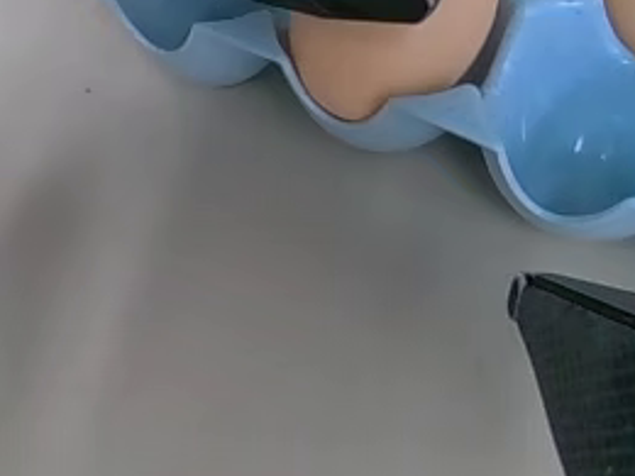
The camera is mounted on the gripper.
distance from camera to the surface at column 521, row 111? Answer in centimetres.

20.3

Please report the distance between the lens and the surface at column 531, row 72. Answer in centimetres.

20.0

How far apart, point to point, are the surface at column 394, row 54 and the surface at column 521, row 111? Answer in centimetres.

2.9

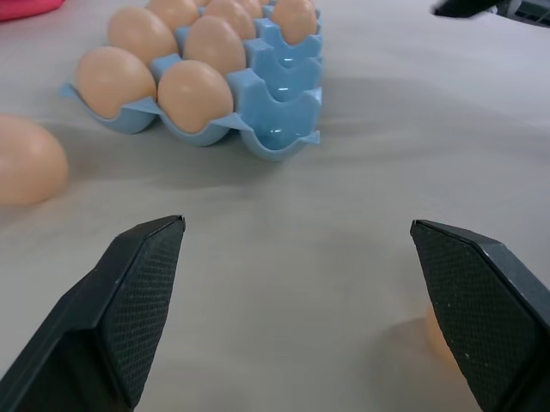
distance from camera to the surface at column 15, row 21? Answer in centimetres.

28.2

Please report the distance between the lens and the surface at column 170, row 58. Answer in centimetres.

20.1

How far apart, point to point, are the surface at column 149, row 100 and the surface at column 49, row 167? Answer in centimetres.

6.2

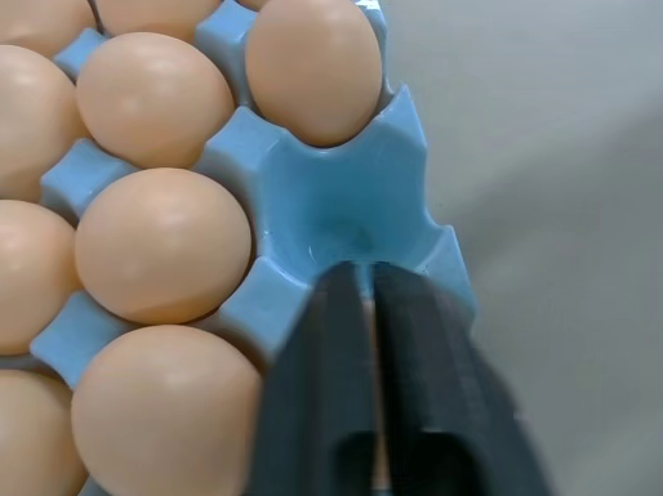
distance from camera to the surface at column 10, row 266? Answer in centimetres.

11.7

Please report the distance between the lens and the surface at column 118, row 491. Answer in centimetres.

9.4

How far apart, point to point, are the surface at column 118, row 491 and the surface at column 49, row 338? Answer in centimetres.

4.1

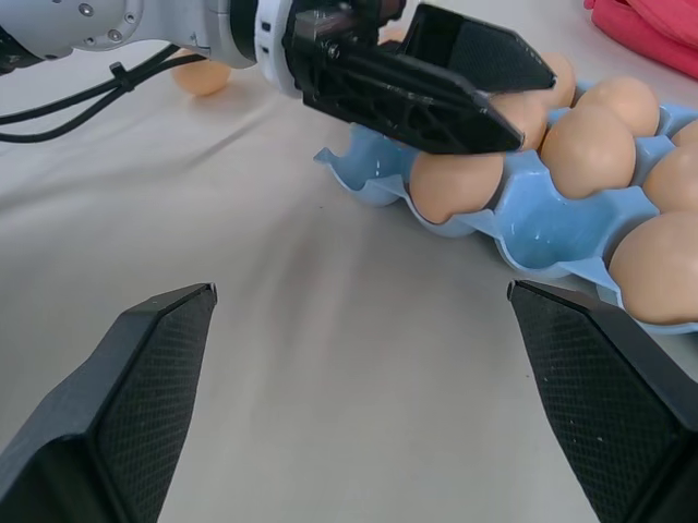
distance from camera to the surface at column 156, row 387? Answer in centimetres.

7.0

Please report the distance between the lens and the surface at column 466, row 126. Answer in centimetres.

15.6

How far apart, point to point, are the surface at column 599, row 313 and the surface at column 570, row 435? Answer in centimetres.

2.3

